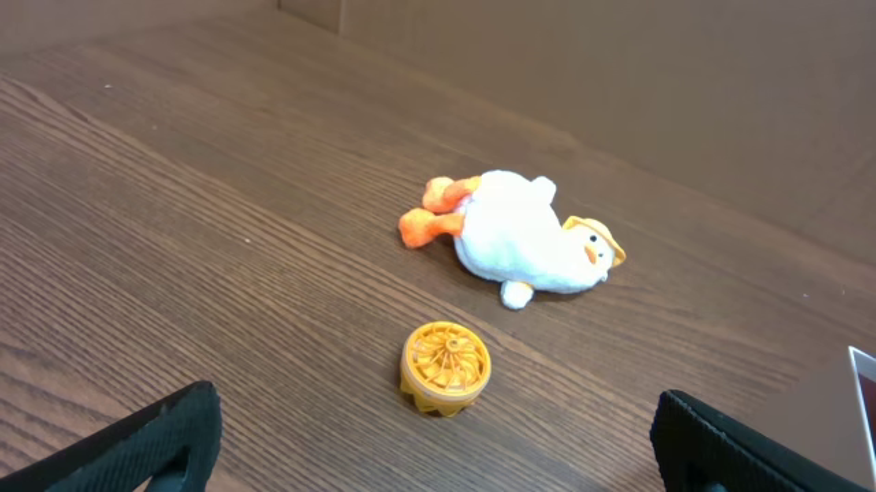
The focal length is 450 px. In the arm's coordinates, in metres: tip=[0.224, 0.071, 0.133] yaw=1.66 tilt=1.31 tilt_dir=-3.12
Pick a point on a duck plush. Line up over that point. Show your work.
Duck plush: at (530, 253)
Where the gripper would land: below the picture
Offset right in the picture ~ 0.091 m
Offset up in the picture ~ 0.181 m
Picture right, in the arm's axes = (cos(yaw), sin(yaw)) = (cos(1.66), sin(1.66)) = (-0.089, 0.996)
Picture up, in the arm's axes = (-sin(yaw), cos(yaw)) = (-0.996, -0.089)
Move = offset right * picture right + offset up * picture up = 0.091 * (-0.089, 0.996) + 0.181 * (-0.996, -0.089) = (-0.188, 0.075) m
New position = tip + move = (0.224, 0.071) + (-0.188, 0.075) = (0.036, 0.146) m
Distance to move = sqrt((-0.188)**2 + 0.075**2) = 0.202 m
Already lined up (within 0.02 m)? 0.202 >= 0.02, so no
